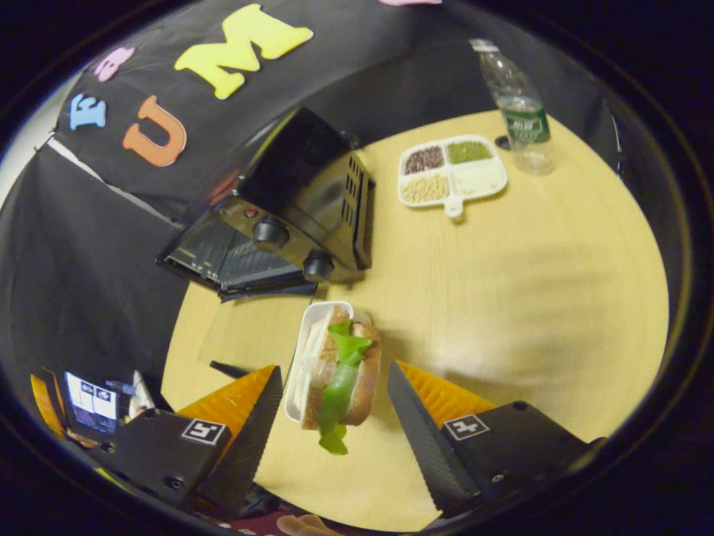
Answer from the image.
**Question:** What distance is point column 454, row 374 from the camera at (meters)?
**Answer:** The camera is 0.20 m from point column 454, row 374.

**Question:** Determine whether point column 295, row 177 is positioned at a distance of less than 0.1 m from the camera.
**Answer:** No

**Question:** Compare the depth of point column 408, row 297 and point column 480, row 323. Which is farther?
**Answer:** Point column 408, row 297 sits farther back.

**Question:** Estimate, in the real 3D scene, the distance from point column 390, row 145 to point column 390, row 413. Answer in meters.
**Answer:** approx 0.57 m

**Question:** What's the z-distance of point column 291, row 135 from the camera (meters)?
**Answer:** Point column 291, row 135 sits about 0.24 m away.

